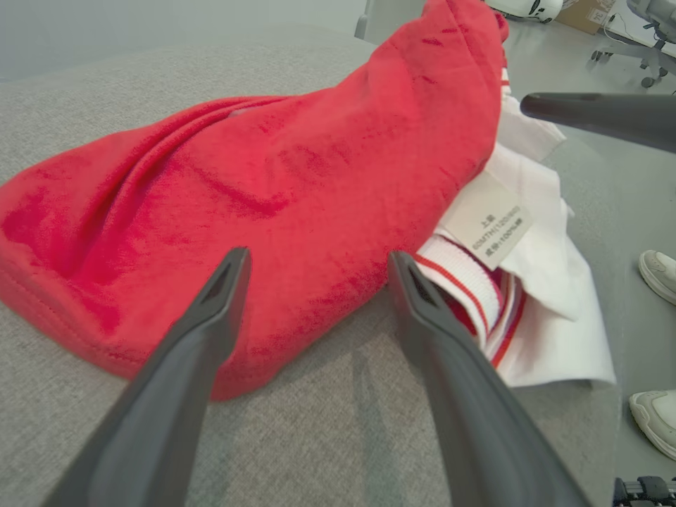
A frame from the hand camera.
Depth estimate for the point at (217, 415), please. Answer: 116 millimetres
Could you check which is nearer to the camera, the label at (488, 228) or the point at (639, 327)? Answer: the label at (488, 228)
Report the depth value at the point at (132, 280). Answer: 129 millimetres
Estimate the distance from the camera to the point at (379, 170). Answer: 135 millimetres
